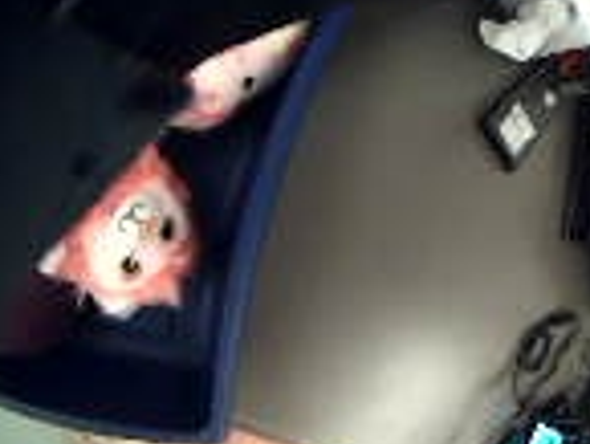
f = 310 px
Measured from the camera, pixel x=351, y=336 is 32.8 centimeters away.
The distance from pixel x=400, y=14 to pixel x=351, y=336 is 37.6 centimeters.
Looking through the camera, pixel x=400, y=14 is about 31.7 centimeters away.
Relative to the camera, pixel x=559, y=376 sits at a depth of 41.2 centimeters.
